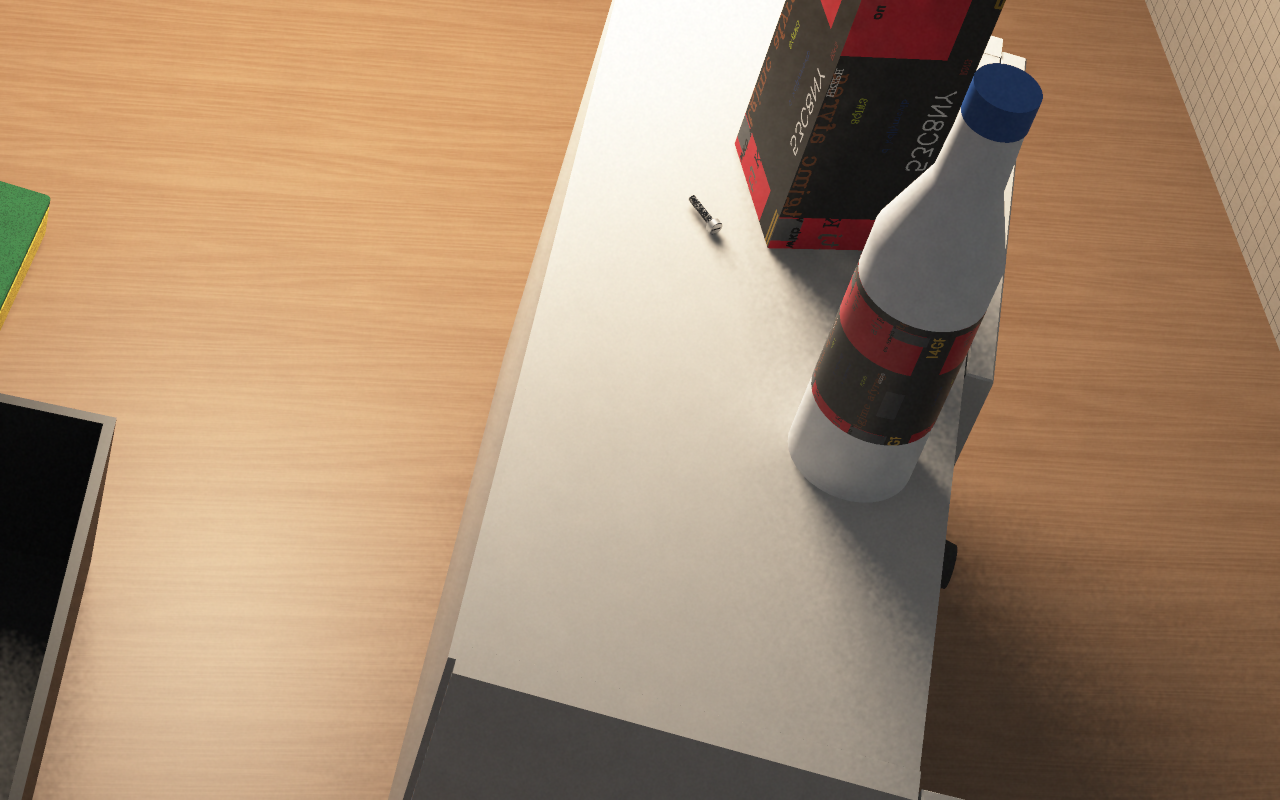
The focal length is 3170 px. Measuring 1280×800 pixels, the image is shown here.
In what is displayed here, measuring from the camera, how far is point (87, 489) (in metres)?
1.620

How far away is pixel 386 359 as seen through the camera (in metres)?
1.898

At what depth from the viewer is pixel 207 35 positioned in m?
2.054

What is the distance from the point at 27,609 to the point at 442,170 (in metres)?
0.455

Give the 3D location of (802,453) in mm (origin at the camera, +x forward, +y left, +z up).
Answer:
(1450, -74, -24)

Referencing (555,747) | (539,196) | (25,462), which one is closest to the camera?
(555,747)

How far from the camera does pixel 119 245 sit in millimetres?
1909

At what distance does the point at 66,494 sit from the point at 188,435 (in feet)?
0.453

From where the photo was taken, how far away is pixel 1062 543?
1.930 m

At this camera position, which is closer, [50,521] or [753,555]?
[753,555]

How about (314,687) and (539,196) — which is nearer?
(314,687)

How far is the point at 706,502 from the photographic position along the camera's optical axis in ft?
4.690

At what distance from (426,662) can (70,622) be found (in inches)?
7.49

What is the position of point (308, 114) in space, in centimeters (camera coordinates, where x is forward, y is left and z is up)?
(202.6, 21.2, 18.2)

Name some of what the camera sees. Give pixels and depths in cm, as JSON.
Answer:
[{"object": "bolt", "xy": [711, 222], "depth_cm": 154.6}]

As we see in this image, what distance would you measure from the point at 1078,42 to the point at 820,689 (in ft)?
3.293

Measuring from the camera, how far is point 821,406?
4.684ft

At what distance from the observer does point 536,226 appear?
2.007 m
